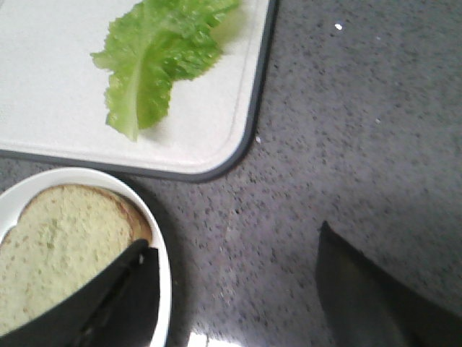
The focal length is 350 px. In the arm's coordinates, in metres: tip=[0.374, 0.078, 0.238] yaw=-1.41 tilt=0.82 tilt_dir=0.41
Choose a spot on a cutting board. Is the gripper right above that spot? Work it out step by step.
Cutting board: pixel (53, 111)
Spot straight below the gripper: (285, 293)
Error right in the image ≈ -0.191 m
Error up in the image ≈ 0.157 m
Image right, in the arm's axes = (cos(yaw), sin(yaw)) = (cos(-1.41), sin(-1.41)) = (0.160, -0.987)
Image up, in the arm's axes = (-sin(yaw), cos(yaw)) = (0.987, 0.160)
Move = error right × image right + error up × image up = -0.191 × (0.160, -0.987) + 0.157 × (0.987, 0.160) = (0.124, 0.214) m
Target = tip + move = (0.374, 0.078) + (0.124, 0.214) = (0.498, 0.292) m
Length of the move = √(0.124² + 0.214²) = 0.247 m
Lined up (within 0.02 m)? 0.247 ≥ 0.02, so no
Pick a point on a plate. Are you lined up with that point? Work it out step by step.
Plate: pixel (15, 198)
Spot straight below the gripper: (285, 293)
Error right in the image ≈ -0.201 m
Error up in the image ≈ 0.074 m
Image right, in the arm's axes = (cos(yaw), sin(yaw)) = (cos(-1.41), sin(-1.41)) = (0.160, -0.987)
Image up, in the arm's axes = (-sin(yaw), cos(yaw)) = (0.987, 0.160)
Move = error right × image right + error up × image up = -0.201 × (0.160, -0.987) + 0.074 × (0.987, 0.160) = (0.041, 0.210) m
Target = tip + move = (0.374, 0.078) + (0.041, 0.210) = (0.415, 0.288) m
Length of the move = √(0.041² + 0.210²) = 0.214 m
Lined up (within 0.02 m)? 0.214 ≥ 0.02, so no
